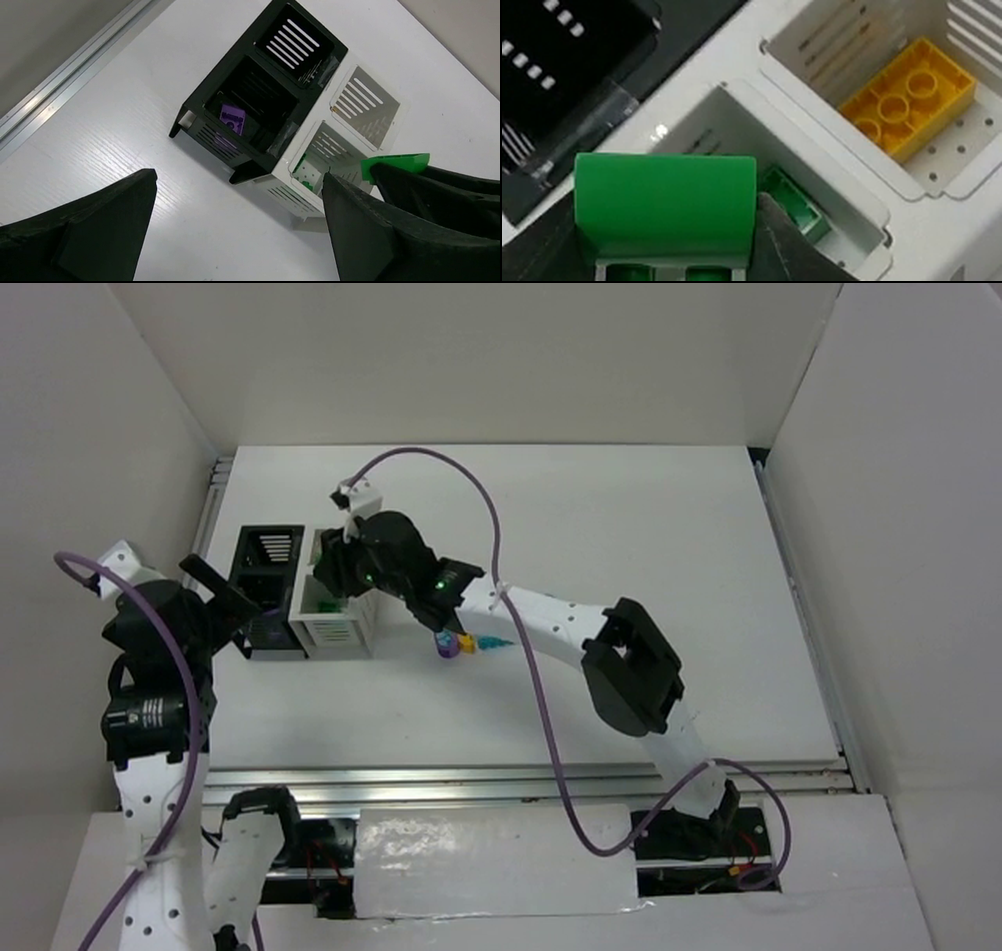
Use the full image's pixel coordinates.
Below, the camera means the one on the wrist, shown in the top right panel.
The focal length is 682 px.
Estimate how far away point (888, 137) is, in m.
0.29
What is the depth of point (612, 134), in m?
0.23
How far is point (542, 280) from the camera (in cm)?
9.7
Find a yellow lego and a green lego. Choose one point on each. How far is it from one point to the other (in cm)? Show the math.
Yellow lego: pixel (909, 99), depth ≈ 29.2 cm
Green lego: pixel (663, 207), depth ≈ 12.0 cm
Offset across the image ≈ 10.1 cm
Depth offset = 29.2 − 12.0 = 17.2 cm
Total distance = √(offset across the image² + depth offset²) = √(10.1² + 17.2²) = 19.9 cm
